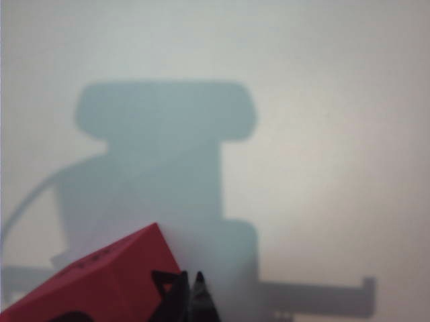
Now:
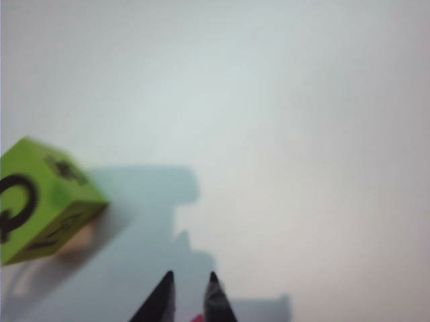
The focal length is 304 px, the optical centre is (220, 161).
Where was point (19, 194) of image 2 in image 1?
out of view
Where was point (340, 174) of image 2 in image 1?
[282, 47]
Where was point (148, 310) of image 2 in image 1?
on the gripper
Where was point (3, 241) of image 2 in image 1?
out of view
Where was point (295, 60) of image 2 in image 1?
out of view
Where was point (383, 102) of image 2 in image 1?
out of view
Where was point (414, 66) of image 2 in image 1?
out of view
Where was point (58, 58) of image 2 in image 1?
out of view
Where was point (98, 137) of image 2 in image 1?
out of view
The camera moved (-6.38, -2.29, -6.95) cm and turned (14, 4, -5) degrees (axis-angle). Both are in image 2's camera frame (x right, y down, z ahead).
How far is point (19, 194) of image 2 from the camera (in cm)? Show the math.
In image 1: out of view, so can't triangulate
Depth ≈ 17.2 cm
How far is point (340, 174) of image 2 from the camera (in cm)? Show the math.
In image 1: (282, 47)
Lens distortion: small
Corrected for the turn = (282, 47) rotated by (-14, -4, 5) degrees = (263, 131)
Parallax in x = 263 − 340 = -77 px
Pixels from centre = 263 − 220 = 43 px
Depth = (focal length × move right − pixels from centre × move ahead) ÷ parallax = (304 × (-6.38) − 43 × (-6.95)) ÷ (-77) = (-1939.52 − (-298.85)) ÷ (-77) = -1640.67 ÷ (-77) = 21.3 cm
